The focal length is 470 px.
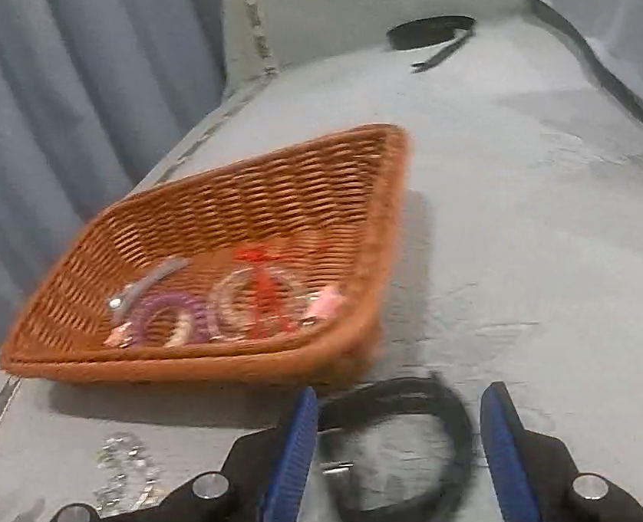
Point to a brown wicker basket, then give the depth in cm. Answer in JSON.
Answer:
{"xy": [97, 357], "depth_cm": 22.6}

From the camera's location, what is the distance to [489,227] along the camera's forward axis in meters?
0.30

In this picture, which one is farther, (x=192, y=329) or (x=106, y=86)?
(x=106, y=86)

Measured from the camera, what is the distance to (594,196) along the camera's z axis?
0.946 ft

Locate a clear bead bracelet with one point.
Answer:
[235, 311]

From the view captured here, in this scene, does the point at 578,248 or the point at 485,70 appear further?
the point at 485,70

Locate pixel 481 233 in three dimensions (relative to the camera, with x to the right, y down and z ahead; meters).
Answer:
(0.102, -0.018, 0.293)

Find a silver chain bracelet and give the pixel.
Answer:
(128, 472)

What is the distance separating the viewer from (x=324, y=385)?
0.747 ft

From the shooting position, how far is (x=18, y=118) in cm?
61.8

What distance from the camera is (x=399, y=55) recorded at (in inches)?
32.27

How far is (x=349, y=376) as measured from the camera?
22.5cm

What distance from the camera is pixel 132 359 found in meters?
0.21

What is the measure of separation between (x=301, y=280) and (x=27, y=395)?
28.7 cm

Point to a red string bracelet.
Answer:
(266, 284)

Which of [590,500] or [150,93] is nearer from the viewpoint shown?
[590,500]

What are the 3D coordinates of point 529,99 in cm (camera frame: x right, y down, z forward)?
(21.9, -18.0, 45.7)

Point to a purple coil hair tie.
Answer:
[166, 315]

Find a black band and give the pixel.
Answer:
(404, 461)

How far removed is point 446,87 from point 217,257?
37.4 cm

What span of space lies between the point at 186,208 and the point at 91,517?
0.34m

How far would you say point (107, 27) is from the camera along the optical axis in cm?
77.8

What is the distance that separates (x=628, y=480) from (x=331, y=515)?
125 mm
